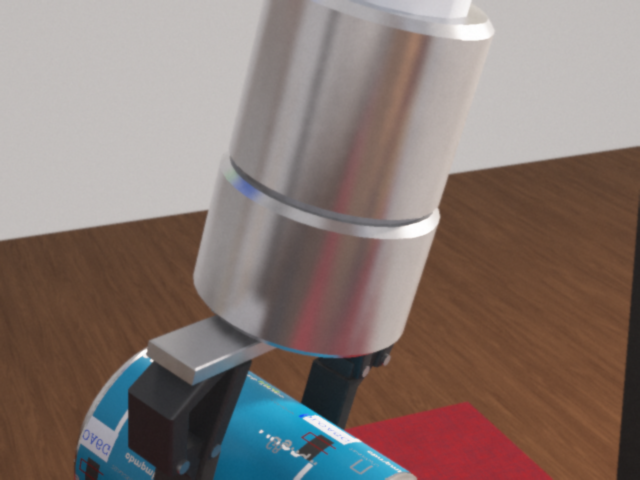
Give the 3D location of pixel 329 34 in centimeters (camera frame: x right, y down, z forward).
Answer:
(0.3, -5.7, 31.7)

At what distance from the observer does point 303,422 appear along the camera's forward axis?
1.308ft

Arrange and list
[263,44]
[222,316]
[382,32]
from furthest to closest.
[222,316], [263,44], [382,32]

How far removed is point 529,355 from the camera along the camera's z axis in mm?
3102

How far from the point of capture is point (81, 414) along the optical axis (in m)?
2.853

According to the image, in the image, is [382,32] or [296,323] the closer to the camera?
[382,32]

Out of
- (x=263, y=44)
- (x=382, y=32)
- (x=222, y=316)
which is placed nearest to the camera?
(x=382, y=32)

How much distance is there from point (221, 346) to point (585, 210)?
3.977 m

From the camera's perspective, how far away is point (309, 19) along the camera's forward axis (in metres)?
0.319

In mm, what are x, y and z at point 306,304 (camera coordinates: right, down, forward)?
(-4, 19, 345)

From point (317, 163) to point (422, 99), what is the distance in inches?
1.38

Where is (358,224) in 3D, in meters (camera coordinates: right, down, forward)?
(0.011, -0.005, 0.339)

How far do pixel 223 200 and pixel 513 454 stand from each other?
757mm

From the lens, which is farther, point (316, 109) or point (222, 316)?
point (222, 316)

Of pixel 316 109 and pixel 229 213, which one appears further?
pixel 229 213

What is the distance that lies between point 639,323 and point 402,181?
109.3cm

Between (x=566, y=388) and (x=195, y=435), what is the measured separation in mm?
2668

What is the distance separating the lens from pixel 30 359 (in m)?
3.147

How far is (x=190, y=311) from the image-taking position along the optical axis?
3.425 metres

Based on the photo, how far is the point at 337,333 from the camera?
0.351m

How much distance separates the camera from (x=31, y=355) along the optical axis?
3.170 meters

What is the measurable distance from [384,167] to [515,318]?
3.057 m

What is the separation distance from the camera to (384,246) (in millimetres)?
342
